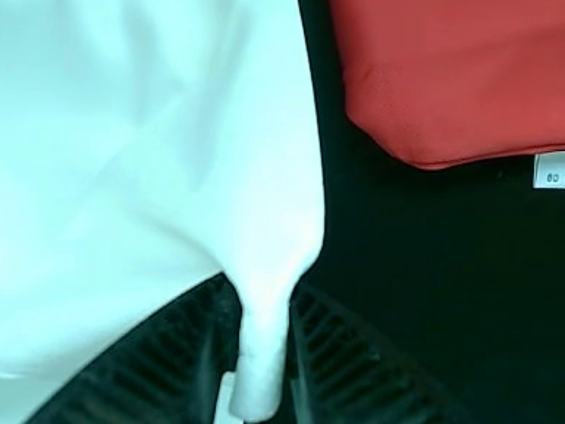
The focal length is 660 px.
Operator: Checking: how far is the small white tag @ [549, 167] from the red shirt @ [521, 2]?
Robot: I'd say 0.065 metres.
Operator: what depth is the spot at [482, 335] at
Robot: Roughly 0.257 metres from the viewpoint.
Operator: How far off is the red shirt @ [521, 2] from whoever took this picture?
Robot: About 0.214 metres from the camera.
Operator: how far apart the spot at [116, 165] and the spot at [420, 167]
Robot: Straight line: 0.100 metres.
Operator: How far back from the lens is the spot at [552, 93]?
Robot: 0.221 metres.
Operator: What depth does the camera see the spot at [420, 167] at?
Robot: Around 0.226 metres.
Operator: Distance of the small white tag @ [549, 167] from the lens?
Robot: About 0.247 metres.
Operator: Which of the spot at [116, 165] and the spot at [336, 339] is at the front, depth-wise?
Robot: The spot at [336, 339] is nearer the lens.
